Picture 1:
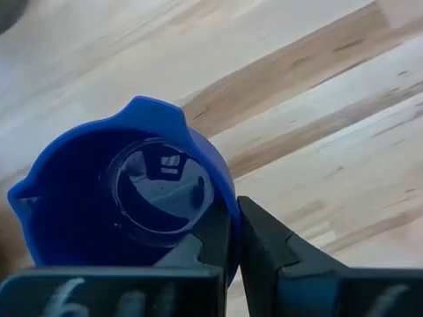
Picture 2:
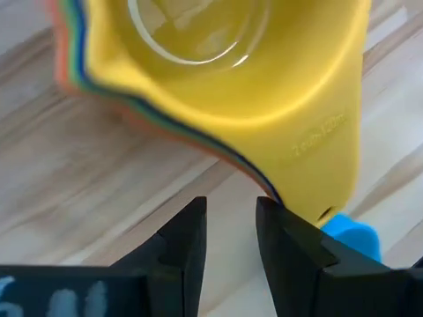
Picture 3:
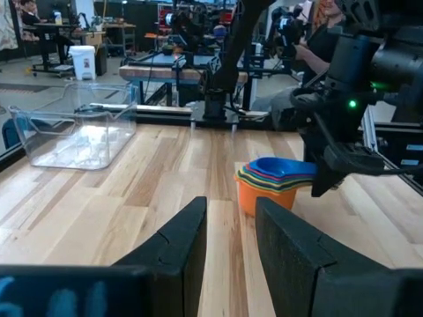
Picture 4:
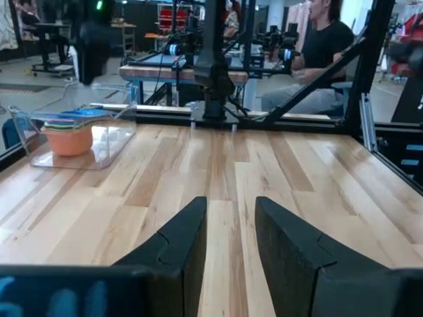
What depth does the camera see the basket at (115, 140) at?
57.2 centimetres.
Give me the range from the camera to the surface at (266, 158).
59.3 centimetres.
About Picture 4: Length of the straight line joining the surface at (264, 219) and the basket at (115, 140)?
52.6 centimetres.
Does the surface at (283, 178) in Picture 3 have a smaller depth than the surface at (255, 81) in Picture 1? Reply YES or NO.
NO.
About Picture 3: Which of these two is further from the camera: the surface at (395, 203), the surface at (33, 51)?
The surface at (33, 51).
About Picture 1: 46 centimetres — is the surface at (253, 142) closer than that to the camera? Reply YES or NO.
YES.
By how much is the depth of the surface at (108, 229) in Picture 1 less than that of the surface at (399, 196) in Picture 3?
35.1 centimetres.
